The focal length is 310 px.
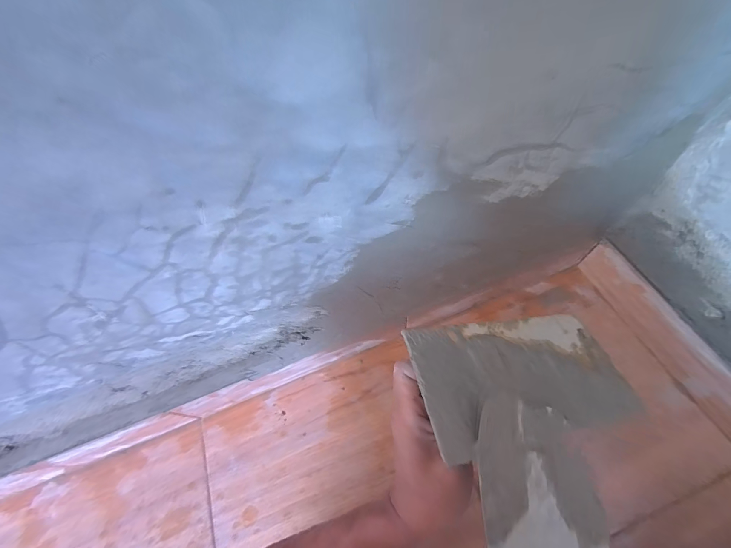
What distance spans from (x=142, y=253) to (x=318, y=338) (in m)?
0.280

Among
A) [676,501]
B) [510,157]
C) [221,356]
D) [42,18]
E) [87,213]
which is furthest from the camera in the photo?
[676,501]

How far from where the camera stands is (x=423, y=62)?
0.175m

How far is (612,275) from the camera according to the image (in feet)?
1.830

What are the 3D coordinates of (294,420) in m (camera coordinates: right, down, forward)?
(-0.122, 0.252, 0.535)

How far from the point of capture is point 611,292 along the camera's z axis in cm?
57.1

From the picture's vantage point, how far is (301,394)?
0.554 metres

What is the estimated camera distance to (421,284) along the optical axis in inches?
16.70

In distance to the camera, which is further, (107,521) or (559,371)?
(107,521)

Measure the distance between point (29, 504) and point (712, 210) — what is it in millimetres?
1080

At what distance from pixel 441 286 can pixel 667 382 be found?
16.34 inches

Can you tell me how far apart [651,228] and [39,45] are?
0.661 meters

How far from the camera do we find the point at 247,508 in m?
0.480

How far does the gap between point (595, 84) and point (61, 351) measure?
482 mm

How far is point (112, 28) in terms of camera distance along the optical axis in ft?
0.402

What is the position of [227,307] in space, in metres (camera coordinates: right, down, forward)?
(-0.135, 0.033, 0.303)

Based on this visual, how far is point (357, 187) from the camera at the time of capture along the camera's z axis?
237 mm

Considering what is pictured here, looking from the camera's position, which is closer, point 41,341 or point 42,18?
point 42,18

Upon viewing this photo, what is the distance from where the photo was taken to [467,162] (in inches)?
10.14

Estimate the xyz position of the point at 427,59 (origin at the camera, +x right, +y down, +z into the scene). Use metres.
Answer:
(0.035, -0.120, 0.174)

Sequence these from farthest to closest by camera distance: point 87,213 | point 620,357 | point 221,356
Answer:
point 620,357 > point 221,356 > point 87,213
